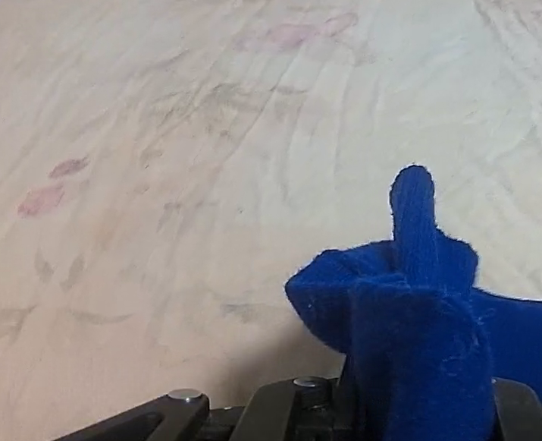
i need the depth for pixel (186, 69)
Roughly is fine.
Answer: The camera is 410 mm from pixel (186, 69).
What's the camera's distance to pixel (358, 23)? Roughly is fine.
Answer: Roughly 449 mm.
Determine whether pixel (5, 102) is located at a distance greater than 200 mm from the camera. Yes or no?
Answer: yes
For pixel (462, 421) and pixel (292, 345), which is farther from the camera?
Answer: That's pixel (292, 345).
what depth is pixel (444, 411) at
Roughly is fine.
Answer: About 77 mm from the camera.
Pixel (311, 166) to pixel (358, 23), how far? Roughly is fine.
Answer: 183 mm or so.
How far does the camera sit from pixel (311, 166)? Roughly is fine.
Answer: It's about 331 mm away.
